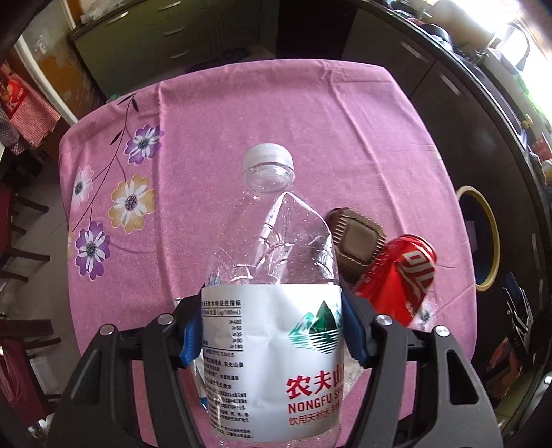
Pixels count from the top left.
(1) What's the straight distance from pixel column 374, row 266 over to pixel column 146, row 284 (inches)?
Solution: Looks like 8.9 in.
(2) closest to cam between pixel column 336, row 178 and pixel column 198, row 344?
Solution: Pixel column 198, row 344 is in front.
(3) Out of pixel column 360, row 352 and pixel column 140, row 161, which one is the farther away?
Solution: It's pixel column 140, row 161.
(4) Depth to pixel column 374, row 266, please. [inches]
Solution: The camera is 6.7 in from pixel column 374, row 266.
